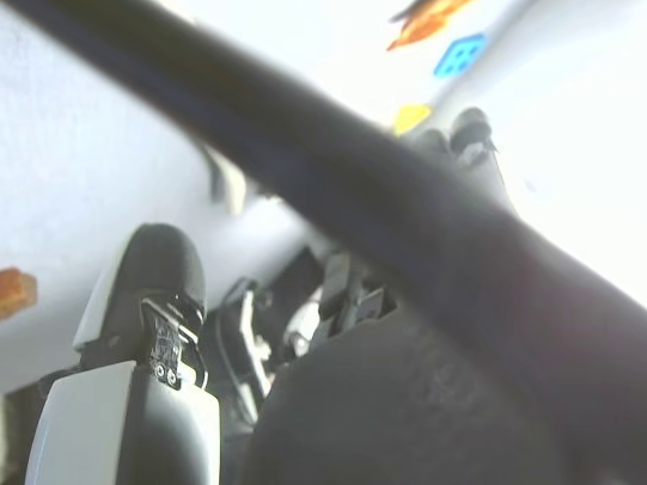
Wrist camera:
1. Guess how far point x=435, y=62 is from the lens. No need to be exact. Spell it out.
three hundred seventy-two millimetres
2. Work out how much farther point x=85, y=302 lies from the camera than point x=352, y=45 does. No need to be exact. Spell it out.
one hundred seventy-five millimetres
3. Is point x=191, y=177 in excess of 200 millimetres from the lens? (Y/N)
Y
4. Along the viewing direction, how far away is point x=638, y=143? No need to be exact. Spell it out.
three hundred seventy-nine millimetres
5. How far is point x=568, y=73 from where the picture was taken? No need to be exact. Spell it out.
three hundred eighty-two millimetres
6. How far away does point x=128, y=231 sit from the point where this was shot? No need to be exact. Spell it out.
three hundred seventy millimetres
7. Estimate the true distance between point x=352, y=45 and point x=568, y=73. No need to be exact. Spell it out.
two hundred fifty millimetres
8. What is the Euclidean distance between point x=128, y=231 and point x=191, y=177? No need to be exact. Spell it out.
eighty-six millimetres
